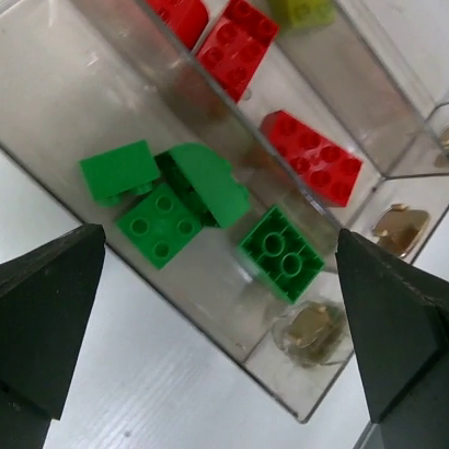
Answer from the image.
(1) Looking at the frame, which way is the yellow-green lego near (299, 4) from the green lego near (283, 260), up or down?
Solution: up
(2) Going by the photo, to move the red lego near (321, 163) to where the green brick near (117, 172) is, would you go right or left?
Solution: left
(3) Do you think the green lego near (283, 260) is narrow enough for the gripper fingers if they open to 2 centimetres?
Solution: no
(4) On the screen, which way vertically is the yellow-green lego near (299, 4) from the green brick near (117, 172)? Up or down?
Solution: up
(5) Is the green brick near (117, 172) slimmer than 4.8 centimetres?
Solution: yes
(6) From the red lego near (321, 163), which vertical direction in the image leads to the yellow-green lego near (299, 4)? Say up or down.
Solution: up
